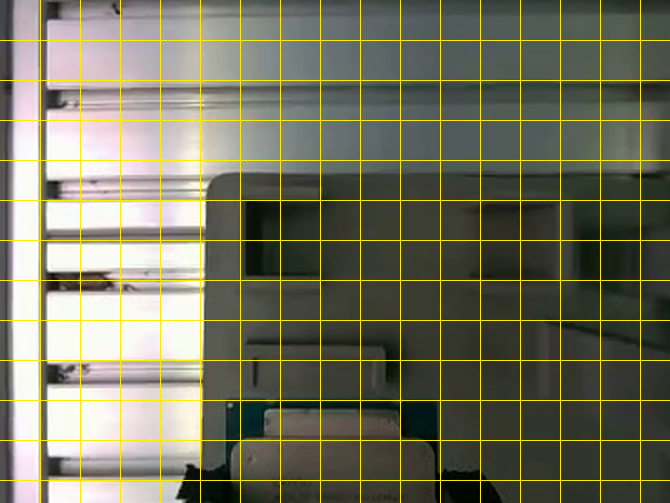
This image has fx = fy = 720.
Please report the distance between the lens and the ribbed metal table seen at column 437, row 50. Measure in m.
From the viewpoint of this photo, the ribbed metal table seen at column 437, row 50 is 0.314m away.
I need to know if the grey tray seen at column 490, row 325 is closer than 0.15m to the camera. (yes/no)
No.
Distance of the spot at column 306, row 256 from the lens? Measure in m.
In this image, the depth of the spot at column 306, row 256 is roughly 0.305m.
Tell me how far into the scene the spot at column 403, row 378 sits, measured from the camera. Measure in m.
Looking through the camera, the spot at column 403, row 378 is about 0.307m away.
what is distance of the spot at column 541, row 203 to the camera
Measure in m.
The z-distance from the camera to the spot at column 541, row 203 is 0.273m.
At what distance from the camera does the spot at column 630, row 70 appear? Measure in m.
From where the picture was taken, the spot at column 630, row 70 is about 0.318m away.
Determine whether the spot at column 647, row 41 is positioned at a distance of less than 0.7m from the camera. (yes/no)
Yes.
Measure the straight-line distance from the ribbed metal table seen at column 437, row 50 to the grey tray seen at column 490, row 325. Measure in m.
The direct distance between the ribbed metal table seen at column 437, row 50 and the grey tray seen at column 490, row 325 works out to 0.120m.
